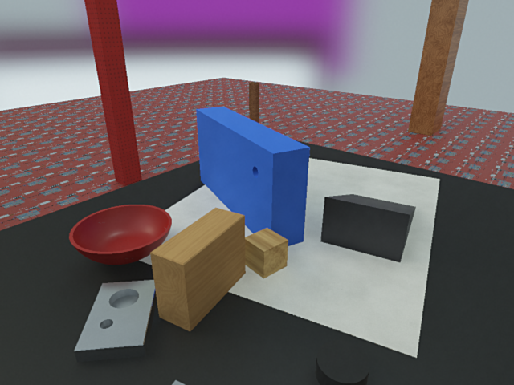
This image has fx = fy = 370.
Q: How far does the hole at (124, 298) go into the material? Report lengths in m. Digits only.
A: 0.007
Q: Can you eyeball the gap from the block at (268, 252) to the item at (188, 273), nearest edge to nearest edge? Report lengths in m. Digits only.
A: 0.008
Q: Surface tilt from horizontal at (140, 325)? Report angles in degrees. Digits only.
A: 0
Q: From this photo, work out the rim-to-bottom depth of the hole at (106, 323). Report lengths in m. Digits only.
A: 0.006
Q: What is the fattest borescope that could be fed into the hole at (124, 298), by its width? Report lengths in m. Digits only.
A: 0.022
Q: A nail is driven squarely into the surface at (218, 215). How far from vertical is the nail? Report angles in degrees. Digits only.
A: 0
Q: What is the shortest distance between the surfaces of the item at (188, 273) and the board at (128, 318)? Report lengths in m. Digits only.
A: 0.005
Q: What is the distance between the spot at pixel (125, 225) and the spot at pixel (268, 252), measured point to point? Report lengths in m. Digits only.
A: 0.164
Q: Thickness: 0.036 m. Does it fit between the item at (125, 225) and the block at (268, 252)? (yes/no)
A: Yes.
